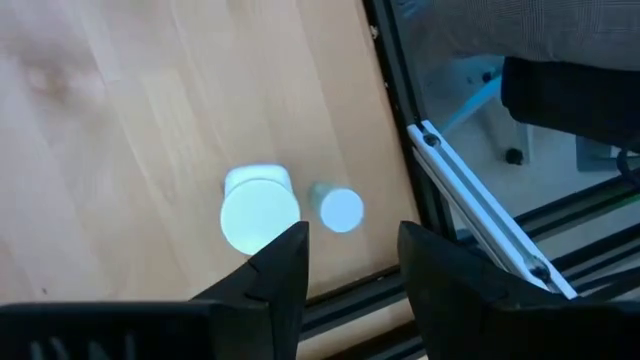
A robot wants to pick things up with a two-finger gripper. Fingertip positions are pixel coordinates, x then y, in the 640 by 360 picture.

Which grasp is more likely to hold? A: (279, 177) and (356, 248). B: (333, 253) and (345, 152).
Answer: B

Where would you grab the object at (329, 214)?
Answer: [[335, 163], [337, 239]]

